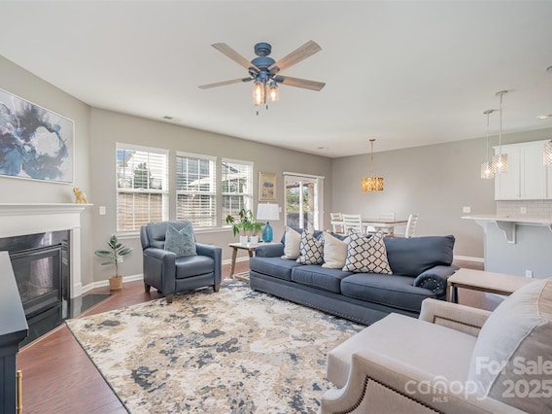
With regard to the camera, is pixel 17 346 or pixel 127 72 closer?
pixel 17 346

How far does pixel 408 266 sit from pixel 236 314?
6.28 feet

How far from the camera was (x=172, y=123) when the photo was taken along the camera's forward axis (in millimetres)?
4986

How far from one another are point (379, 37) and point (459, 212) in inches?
215

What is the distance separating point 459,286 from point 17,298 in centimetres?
272

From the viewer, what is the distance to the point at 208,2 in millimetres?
2006

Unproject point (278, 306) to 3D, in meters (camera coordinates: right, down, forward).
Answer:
(0.02, 1.18, 3.39)

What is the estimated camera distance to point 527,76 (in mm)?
3269

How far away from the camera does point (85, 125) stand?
400 cm

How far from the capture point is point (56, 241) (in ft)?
11.1

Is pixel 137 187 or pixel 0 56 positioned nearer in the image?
pixel 0 56

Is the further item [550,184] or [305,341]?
[550,184]

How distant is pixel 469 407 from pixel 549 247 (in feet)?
11.5

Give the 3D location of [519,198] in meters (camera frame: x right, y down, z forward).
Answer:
(4.42, -0.15, 5.38)

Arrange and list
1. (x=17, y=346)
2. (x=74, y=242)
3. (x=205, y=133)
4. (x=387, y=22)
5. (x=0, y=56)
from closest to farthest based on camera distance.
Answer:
(x=17, y=346), (x=387, y=22), (x=0, y=56), (x=74, y=242), (x=205, y=133)

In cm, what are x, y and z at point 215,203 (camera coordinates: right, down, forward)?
(-124, -7, 573)

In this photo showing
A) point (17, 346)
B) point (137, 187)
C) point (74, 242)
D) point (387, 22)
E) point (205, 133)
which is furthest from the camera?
point (205, 133)

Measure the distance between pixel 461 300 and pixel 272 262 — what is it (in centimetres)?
238

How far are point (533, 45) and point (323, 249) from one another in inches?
109

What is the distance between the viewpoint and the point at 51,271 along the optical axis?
333cm

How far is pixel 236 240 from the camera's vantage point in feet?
19.6

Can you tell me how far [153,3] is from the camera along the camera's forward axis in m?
2.01

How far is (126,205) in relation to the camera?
4.52m
